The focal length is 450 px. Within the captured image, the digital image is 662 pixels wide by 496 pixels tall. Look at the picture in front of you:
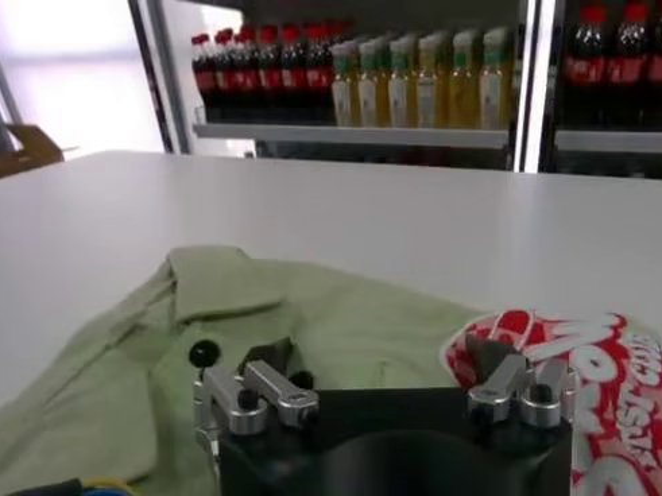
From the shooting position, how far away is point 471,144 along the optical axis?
0.992 meters

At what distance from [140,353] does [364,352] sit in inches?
4.98

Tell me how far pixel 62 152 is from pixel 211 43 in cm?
175.3

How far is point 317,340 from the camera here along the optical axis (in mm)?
260

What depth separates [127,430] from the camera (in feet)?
0.670

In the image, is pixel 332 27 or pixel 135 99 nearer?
pixel 332 27

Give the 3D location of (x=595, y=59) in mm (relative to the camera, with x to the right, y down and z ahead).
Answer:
(523, -373, 842)

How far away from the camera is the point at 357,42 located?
1.124m

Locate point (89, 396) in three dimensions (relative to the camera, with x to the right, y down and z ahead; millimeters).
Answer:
(-116, 72, 225)

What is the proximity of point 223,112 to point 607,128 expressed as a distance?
98.3cm

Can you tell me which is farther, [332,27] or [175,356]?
[332,27]

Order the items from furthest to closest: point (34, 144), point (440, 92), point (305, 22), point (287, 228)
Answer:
point (34, 144) → point (305, 22) → point (440, 92) → point (287, 228)

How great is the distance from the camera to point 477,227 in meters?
0.382

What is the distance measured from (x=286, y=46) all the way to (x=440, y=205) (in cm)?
87.4

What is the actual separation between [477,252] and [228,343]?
0.199 meters

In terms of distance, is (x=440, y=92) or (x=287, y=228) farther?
(x=440, y=92)

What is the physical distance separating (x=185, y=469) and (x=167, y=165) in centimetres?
54.1

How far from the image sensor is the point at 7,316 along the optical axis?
33.2 centimetres

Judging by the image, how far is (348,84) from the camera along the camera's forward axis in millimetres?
1093

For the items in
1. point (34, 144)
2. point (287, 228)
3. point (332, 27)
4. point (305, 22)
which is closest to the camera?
point (287, 228)

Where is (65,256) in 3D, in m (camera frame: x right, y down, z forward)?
(-0.235, 0.008, 0.416)

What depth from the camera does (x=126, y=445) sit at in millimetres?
197

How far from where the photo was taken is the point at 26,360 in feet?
0.928
